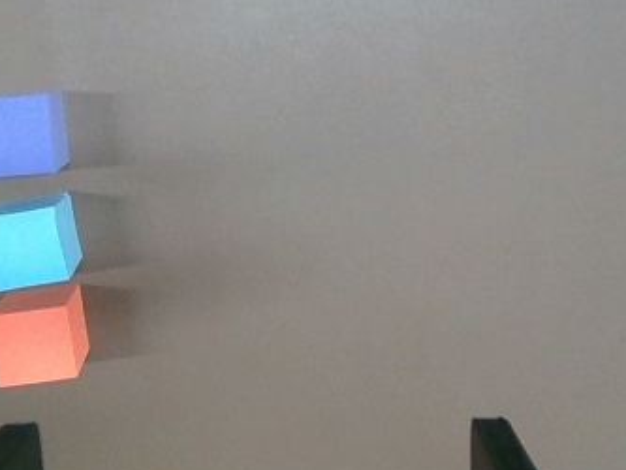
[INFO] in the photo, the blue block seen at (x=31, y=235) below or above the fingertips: above
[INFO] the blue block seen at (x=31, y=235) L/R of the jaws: left
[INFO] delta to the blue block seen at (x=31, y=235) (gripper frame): 7.6 inches left / 1.4 inches down / 15.3 inches forward
